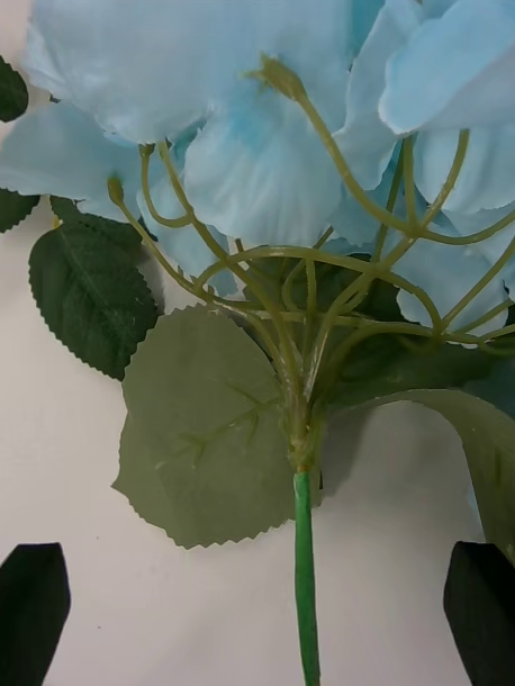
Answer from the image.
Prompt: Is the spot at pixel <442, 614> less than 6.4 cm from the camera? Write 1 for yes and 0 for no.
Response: 0

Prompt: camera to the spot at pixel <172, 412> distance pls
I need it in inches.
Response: 6.7 in

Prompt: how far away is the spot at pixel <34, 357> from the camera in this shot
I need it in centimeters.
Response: 20.4 cm

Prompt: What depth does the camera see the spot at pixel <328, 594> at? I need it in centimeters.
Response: 16.4 cm

